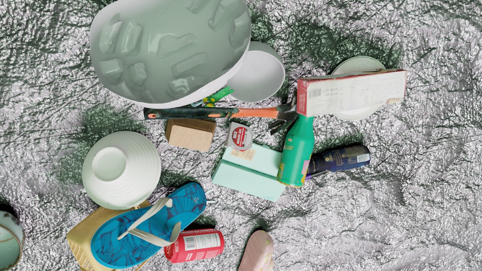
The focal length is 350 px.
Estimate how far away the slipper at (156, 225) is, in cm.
76.2
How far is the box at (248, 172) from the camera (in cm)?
86.1
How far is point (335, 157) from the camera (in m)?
0.831
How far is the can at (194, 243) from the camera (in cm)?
87.4
